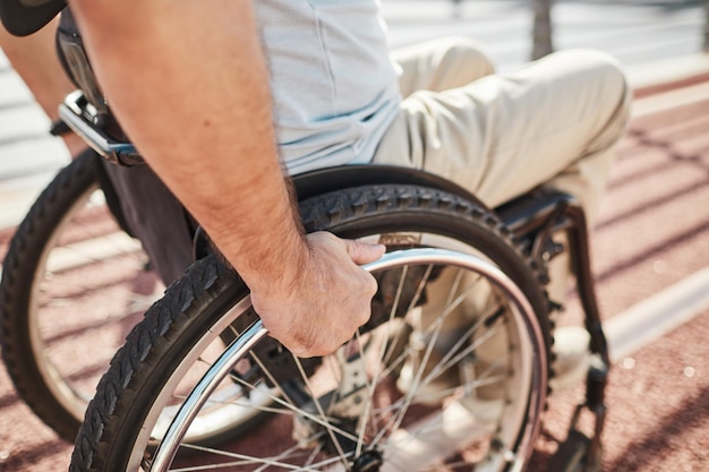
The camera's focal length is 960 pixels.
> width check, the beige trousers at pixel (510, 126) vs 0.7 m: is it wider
no
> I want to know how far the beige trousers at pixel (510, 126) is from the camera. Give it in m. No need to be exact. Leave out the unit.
1.6
